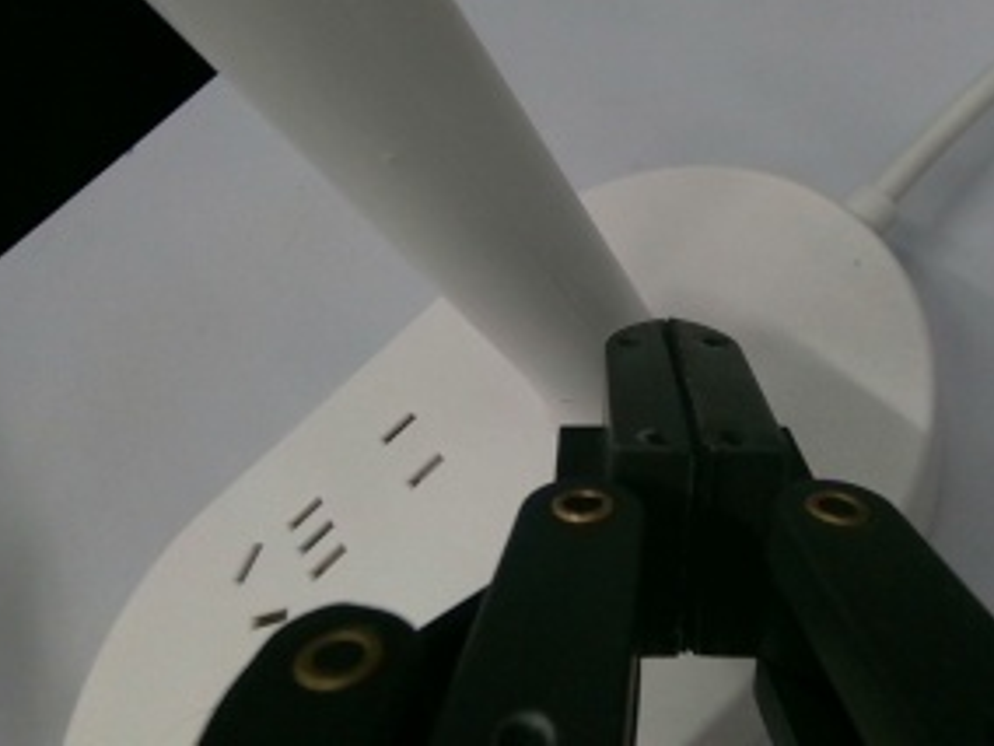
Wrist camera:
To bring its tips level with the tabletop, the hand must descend 4.7 cm.
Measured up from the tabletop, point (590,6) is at 0.0 cm.
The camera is 14.1 cm above the tabletop.
